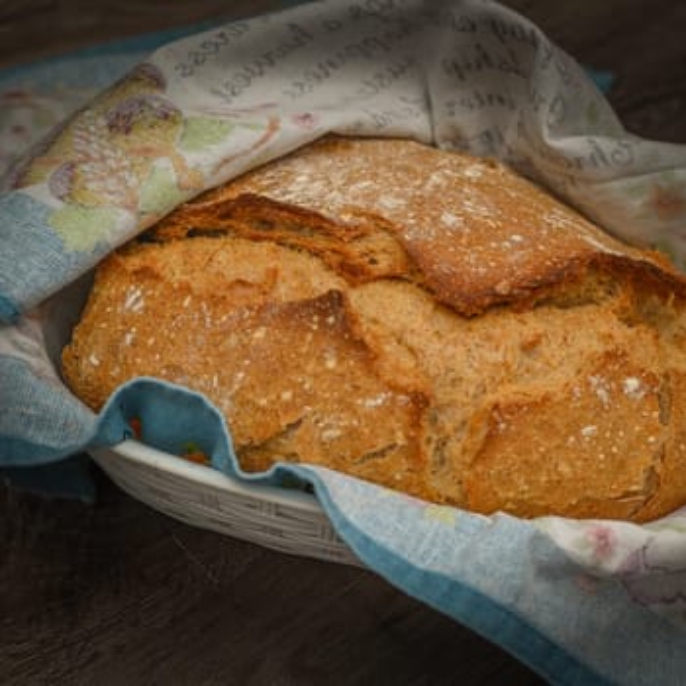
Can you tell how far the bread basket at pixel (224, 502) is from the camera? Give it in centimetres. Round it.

68 cm

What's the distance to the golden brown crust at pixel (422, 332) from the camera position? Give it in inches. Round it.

28 in

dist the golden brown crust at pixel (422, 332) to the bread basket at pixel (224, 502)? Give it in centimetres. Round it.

10 cm

